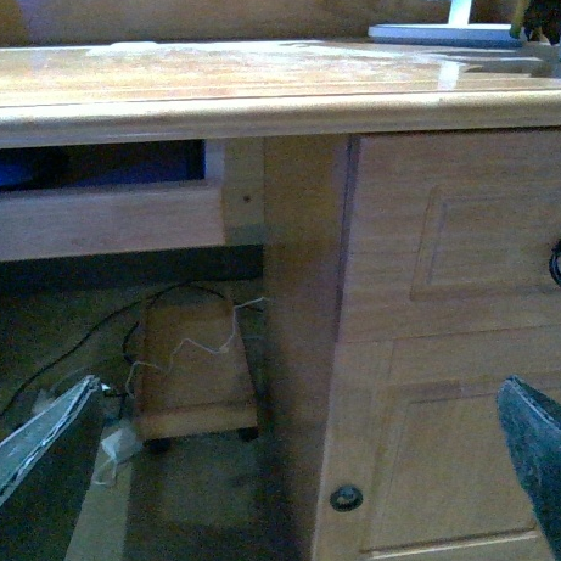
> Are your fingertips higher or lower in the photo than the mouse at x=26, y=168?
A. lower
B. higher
A. lower
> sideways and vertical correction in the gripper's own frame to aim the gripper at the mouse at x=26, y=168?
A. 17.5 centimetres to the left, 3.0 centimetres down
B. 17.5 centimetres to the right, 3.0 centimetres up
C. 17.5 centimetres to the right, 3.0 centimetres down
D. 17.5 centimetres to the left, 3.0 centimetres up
A. 17.5 centimetres to the left, 3.0 centimetres down
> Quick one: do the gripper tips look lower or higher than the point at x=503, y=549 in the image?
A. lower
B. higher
B. higher
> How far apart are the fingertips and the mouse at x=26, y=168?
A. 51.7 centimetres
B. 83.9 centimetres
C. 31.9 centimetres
C. 31.9 centimetres
